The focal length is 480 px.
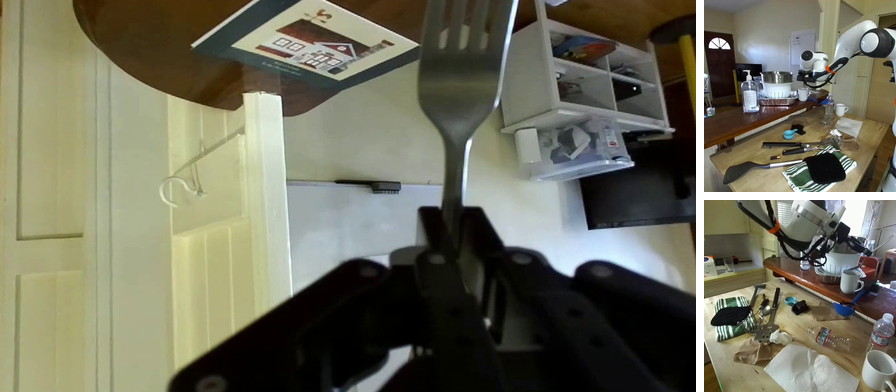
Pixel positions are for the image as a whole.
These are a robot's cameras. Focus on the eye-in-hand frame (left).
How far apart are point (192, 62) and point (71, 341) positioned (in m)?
1.238

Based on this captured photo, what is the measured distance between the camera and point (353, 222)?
6.792 feet

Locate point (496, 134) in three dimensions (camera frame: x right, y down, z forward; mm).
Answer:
(835, -345, 2673)

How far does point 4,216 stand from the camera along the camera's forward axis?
1.347 meters

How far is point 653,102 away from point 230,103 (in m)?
3.124

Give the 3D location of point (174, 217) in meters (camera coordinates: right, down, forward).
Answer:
(-0.248, 0.030, 0.698)

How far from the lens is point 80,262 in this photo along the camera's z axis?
4.667 ft

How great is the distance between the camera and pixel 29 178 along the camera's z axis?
4.592 feet

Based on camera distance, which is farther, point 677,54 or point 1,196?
point 677,54

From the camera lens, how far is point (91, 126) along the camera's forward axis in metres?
1.520

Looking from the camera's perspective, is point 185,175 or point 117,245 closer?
point 185,175

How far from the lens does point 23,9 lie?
1.479 metres

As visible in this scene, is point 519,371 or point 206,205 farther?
point 206,205

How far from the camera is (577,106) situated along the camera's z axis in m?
2.422

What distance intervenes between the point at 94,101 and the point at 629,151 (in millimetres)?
2949

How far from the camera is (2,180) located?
1.366 metres

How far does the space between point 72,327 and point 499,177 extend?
2.084 metres
